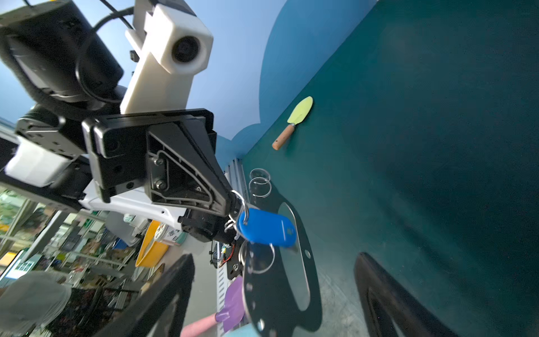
Please estimate how far the blue tag seen at column 268, row 228 lies ahead of the gripper tips along its pointing axis.
Roughly 2.5 cm.
